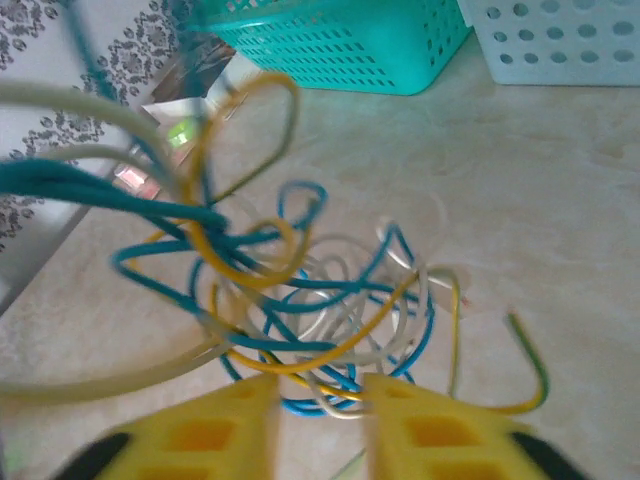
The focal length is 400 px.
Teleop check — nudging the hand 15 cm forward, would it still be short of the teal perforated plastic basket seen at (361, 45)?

yes

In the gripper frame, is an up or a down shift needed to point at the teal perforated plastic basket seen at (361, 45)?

Move up.

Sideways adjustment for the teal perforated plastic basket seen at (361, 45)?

Something like 2.7 cm to the right.

